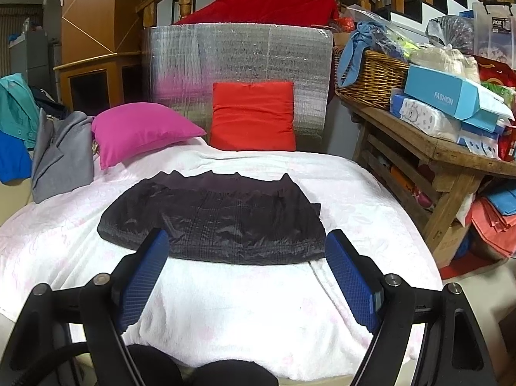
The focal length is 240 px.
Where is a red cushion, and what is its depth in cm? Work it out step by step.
Location: (252, 115)
Endpoints: (212, 116), (293, 116)
Size in the image = 293 - 212 = 81 px
Actual size: about 38.2 cm
Depth = focal length * actual size / size in the image = 240 * 38.2 / 81 = 113.2 cm
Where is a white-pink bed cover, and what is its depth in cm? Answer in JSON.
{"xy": [284, 318], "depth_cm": 34.4}
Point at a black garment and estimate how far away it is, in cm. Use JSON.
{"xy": [224, 218], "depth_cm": 48.8}
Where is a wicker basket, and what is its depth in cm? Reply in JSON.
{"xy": [381, 73], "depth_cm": 70.5}
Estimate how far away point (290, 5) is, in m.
0.976
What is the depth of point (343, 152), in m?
1.321
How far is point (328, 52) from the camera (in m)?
1.031
